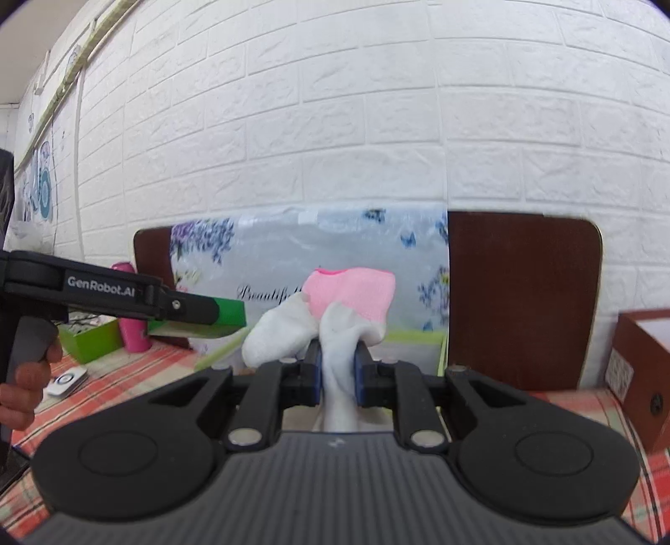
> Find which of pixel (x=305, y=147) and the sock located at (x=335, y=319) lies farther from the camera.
pixel (x=305, y=147)
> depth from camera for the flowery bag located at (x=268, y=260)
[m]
0.458 m
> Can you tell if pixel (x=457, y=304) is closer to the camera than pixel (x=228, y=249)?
yep
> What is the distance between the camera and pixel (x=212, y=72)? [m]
0.453 m
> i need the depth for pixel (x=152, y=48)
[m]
0.496 m
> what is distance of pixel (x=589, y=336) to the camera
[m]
0.308 m
